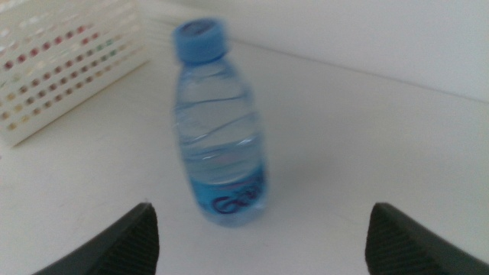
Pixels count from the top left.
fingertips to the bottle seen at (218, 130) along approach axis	10.8 cm.
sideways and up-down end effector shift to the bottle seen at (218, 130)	Left: 2.3 cm, then up: 0.1 cm.
